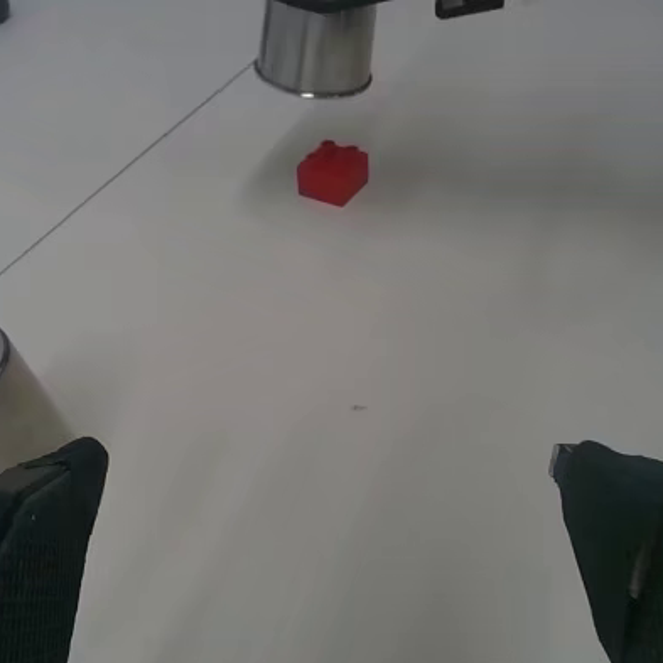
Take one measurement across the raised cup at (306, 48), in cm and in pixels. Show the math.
True size ≈ 5.2 cm
Opposite edges: (260, 48), (371, 48)
Apparent size = 371 - 260 = 111 px
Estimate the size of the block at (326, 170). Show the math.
True size ≈ 3.8 cm
Opposite edges: (300, 163), (366, 182)
Apparent size = √((366 - 300)² + (182 - 163)²) = 69 px
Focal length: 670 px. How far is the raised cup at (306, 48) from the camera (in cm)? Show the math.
Depth = focal length · true size / apparent size = 670 · 5.2 / 111 = 31.4 cm
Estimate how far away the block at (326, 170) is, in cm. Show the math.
Depth = focal length · true size / apparent size = 670 · 3.8 / 69 = 36.9 cm
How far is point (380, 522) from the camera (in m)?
0.23
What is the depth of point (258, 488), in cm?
25.3
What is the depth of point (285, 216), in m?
0.36
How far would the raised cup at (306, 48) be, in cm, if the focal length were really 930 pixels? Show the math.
Depth = focal length · true size / apparent size = 930 · 5.2 / 111 = 43.6 cm
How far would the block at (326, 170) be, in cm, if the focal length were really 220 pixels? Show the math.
Depth = focal length · true size / apparent size = 220 · 3.8 / 69 = 12.1 cm
